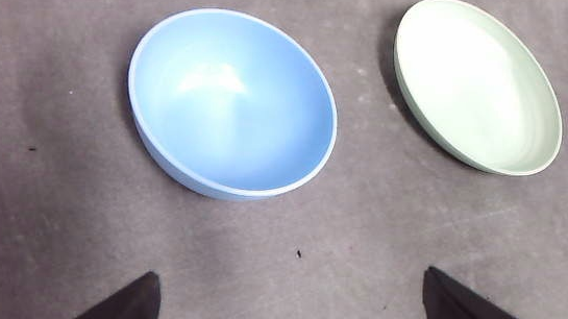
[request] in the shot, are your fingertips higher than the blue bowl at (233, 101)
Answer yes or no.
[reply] No.
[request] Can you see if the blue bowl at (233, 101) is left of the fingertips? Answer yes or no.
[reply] Yes.
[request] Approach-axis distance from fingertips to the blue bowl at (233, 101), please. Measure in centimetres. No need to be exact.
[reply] ~25 centimetres.
